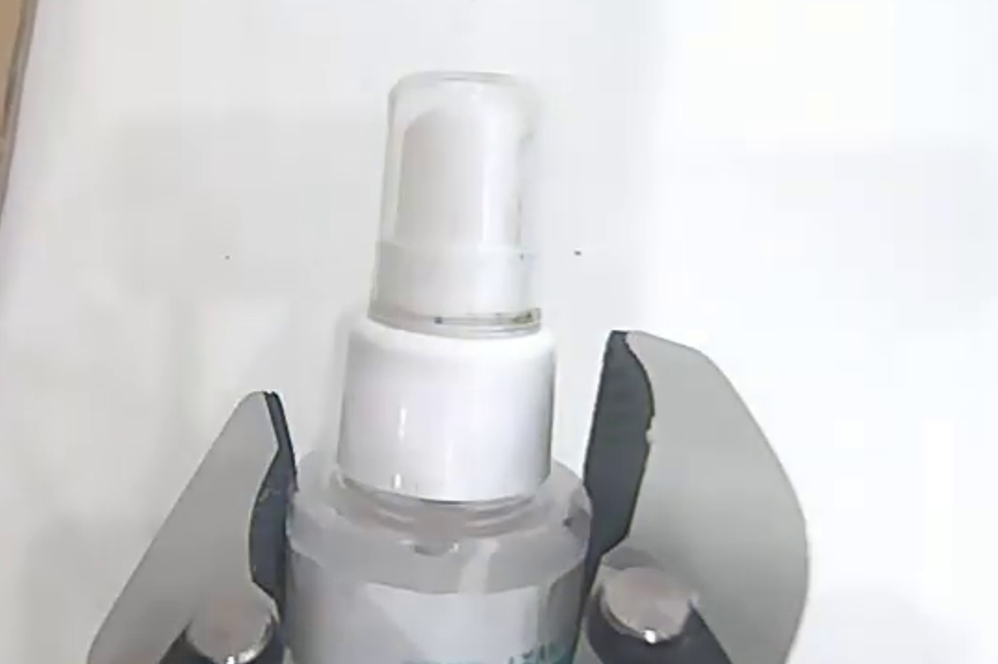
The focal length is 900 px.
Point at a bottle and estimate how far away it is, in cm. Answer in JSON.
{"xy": [442, 527], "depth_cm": 9.9}
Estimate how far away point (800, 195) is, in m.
0.178
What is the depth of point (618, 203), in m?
0.184
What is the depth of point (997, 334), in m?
0.167
